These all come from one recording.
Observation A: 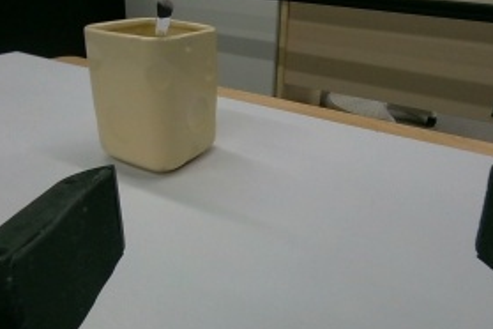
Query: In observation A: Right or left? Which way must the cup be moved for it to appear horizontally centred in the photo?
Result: right
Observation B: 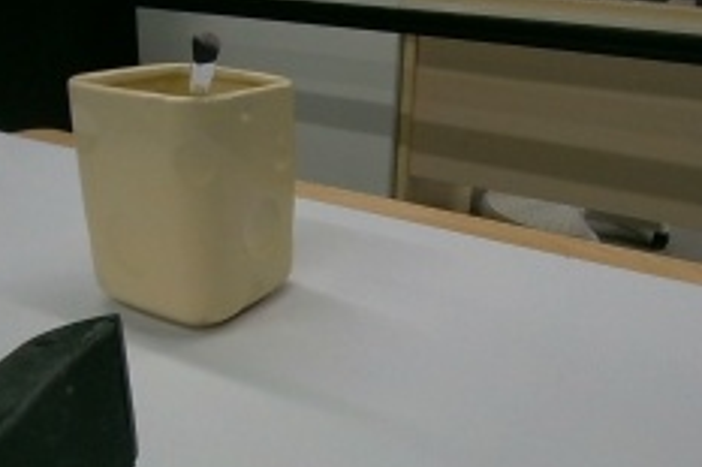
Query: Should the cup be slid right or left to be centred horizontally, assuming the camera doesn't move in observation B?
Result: right
